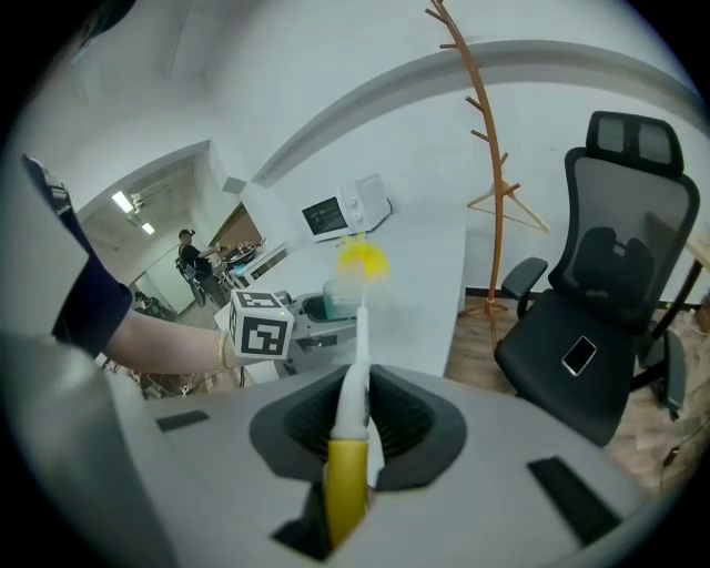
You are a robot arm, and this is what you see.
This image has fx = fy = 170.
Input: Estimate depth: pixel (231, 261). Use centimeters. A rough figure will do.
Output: approx. 137 cm
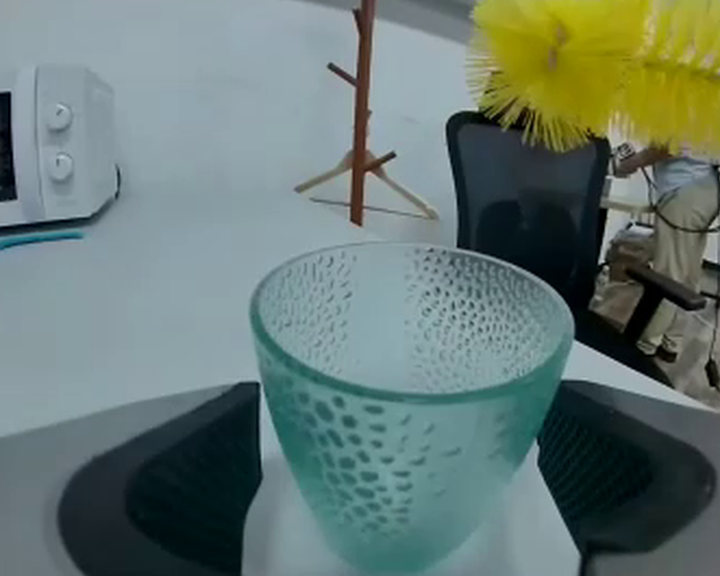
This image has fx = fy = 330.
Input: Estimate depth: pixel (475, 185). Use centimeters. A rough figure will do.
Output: approx. 87 cm
